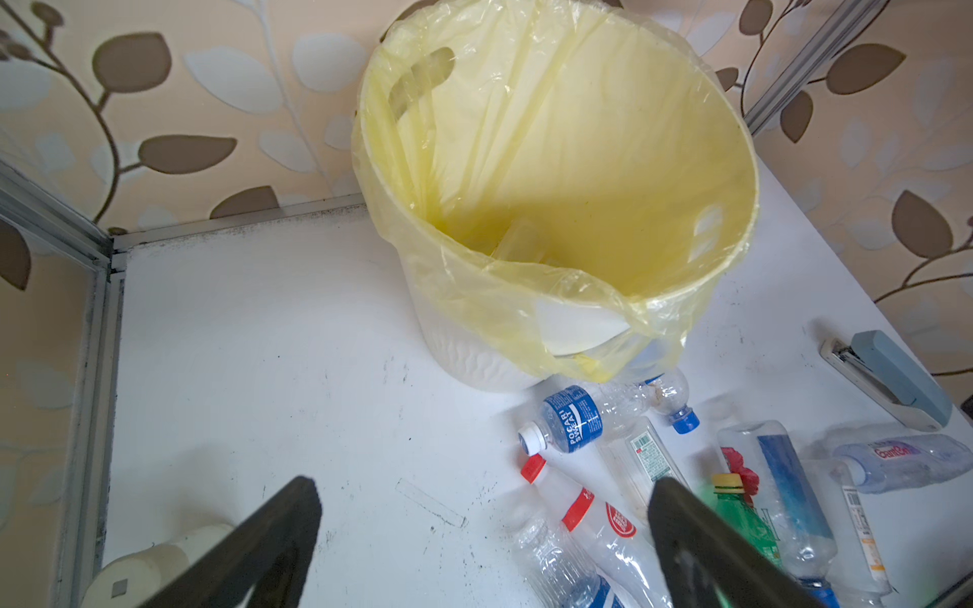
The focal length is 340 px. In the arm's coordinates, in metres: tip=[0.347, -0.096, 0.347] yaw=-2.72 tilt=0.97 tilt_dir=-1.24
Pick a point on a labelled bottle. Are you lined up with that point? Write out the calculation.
Labelled bottle: at (620, 549)
Going straight down, the gripper lands at: (445, 499)
Offset right in the picture ≈ 0.173 m
Offset up in the picture ≈ -0.042 m
Picture right, in the arm's axes = (cos(yaw), sin(yaw)) = (cos(-2.72), sin(-2.72)) = (-0.912, -0.409)
Picture up, in the arm's axes = (-sin(yaw), cos(yaw)) = (0.409, -0.912)
Move = offset right × picture right + offset up × picture up = 0.173 × (-0.912, -0.409) + (-0.042) × (0.409, -0.912) = (-0.175, -0.032) m
Target = tip + move = (0.347, -0.096) + (-0.175, -0.032) = (0.172, -0.128) m
Distance to move = √((-0.175)² + (-0.032)²) = 0.178 m
Lined up (within 0.02 m)? 0.178 ≥ 0.02, so no
